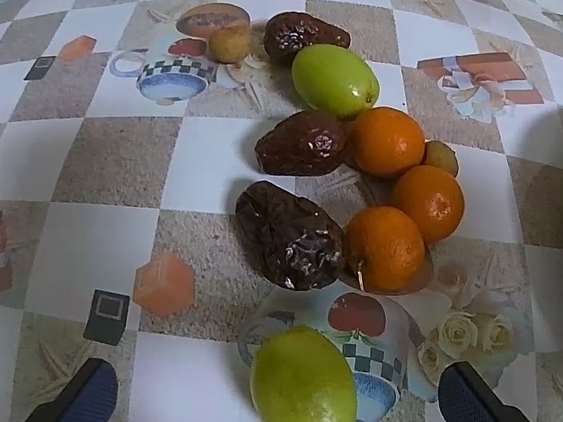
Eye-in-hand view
Hey, how wide's the dark wrinkled date located at (290, 238)? [metres] Reply in plain English.
Answer:
It measures about 0.037m.
Distance of the dark wrinkled date located at (290, 238) relative to the small orange located at (427, 193)? [metres] Reply in plain English.
Answer:
About 0.066m, straight-line.
